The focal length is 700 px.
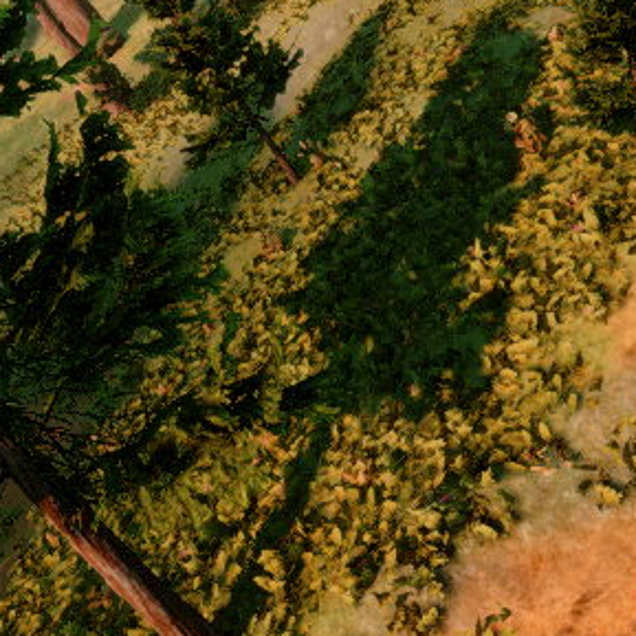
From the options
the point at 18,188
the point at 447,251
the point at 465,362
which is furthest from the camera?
the point at 18,188

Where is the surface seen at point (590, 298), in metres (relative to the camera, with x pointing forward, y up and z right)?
(8.75, 0.26, 3.54)

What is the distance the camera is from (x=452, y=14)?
17.4 metres

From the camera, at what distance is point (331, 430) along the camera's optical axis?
11.2 m

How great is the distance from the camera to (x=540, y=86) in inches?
492

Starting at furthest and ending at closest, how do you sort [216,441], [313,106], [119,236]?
[313,106] → [216,441] → [119,236]

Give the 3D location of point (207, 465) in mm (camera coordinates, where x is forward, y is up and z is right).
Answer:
(13482, -2381, -1749)

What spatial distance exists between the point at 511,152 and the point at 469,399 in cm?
464

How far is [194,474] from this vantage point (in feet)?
44.2

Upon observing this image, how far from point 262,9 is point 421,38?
535 inches

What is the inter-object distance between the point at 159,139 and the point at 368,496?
78.3 ft

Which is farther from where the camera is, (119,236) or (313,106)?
(313,106)

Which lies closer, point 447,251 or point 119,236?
point 119,236

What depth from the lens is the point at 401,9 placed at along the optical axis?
1931cm

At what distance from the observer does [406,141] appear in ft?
49.2

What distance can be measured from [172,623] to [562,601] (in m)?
4.52

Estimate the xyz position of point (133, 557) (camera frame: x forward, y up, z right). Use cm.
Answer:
(920, -258, -197)

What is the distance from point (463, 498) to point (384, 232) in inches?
227

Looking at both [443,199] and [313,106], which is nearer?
[443,199]

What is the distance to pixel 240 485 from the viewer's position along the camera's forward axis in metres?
7.24

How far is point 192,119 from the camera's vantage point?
28.4 meters

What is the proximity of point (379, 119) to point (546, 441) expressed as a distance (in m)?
10.2

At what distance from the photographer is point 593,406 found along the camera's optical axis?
8.29 meters
